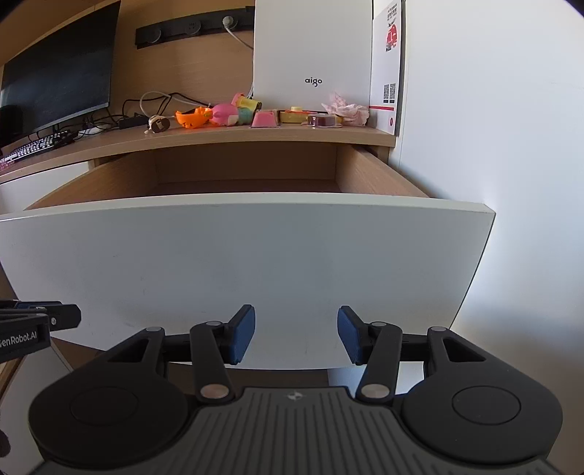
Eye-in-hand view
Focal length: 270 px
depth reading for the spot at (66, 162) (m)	0.323
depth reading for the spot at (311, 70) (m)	0.389
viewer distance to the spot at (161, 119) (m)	0.376
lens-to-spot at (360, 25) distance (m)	0.332
